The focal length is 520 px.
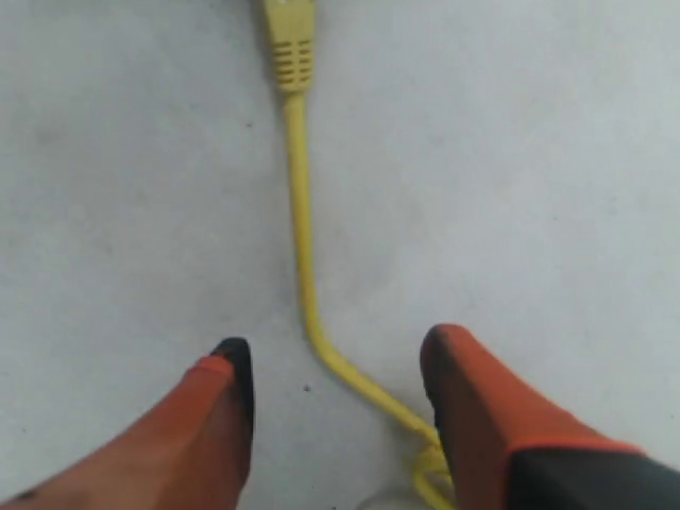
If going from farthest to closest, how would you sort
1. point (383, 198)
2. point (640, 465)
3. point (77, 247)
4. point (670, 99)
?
point (670, 99) > point (383, 198) > point (77, 247) > point (640, 465)

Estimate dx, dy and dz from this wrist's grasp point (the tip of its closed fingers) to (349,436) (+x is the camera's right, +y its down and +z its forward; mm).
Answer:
(2, 35, 59)

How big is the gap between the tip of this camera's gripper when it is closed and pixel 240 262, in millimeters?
48

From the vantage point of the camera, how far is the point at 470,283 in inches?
6.91

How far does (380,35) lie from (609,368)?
158 millimetres

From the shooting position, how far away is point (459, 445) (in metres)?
0.098

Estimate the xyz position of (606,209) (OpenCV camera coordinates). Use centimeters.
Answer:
(9.3, -0.8, 18.4)

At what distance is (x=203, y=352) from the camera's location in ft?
0.504

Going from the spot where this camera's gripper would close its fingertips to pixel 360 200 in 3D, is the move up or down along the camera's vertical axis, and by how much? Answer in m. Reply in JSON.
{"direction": "up", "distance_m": 0.043}

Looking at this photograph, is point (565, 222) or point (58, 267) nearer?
point (58, 267)

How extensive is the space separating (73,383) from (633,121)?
0.626 ft

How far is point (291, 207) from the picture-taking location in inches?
5.81

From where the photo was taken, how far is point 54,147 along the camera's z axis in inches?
4.91

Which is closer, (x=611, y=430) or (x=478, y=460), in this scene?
(x=478, y=460)

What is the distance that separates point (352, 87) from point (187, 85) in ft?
0.140

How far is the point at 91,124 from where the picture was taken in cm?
12.6

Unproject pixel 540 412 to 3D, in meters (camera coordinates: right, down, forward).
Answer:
(0.032, 0.028, 0.083)

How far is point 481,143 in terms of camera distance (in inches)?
6.31

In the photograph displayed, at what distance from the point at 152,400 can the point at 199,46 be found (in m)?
0.099

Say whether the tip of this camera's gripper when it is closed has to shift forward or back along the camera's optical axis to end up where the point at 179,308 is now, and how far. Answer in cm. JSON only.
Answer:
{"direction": "forward", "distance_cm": 2.7}

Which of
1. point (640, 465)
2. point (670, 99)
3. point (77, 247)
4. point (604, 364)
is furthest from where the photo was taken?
point (604, 364)

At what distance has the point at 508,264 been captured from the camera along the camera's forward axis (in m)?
0.178

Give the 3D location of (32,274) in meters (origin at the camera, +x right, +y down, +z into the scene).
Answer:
(-0.077, 0.010, 0.133)

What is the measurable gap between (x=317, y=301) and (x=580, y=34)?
0.113 meters

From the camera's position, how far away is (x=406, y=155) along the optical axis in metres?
0.153
